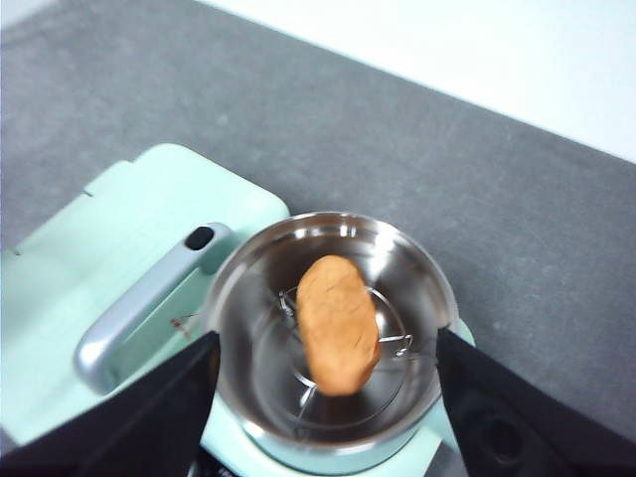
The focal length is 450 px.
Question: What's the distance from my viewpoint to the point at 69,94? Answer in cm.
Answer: 62.3 cm

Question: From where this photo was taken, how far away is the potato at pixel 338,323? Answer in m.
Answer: 0.271 m

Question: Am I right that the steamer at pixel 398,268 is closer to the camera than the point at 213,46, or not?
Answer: yes

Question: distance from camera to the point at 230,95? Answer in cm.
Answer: 61.3 cm

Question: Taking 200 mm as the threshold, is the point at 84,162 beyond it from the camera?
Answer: yes

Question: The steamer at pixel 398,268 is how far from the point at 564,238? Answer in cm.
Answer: 26.3 cm

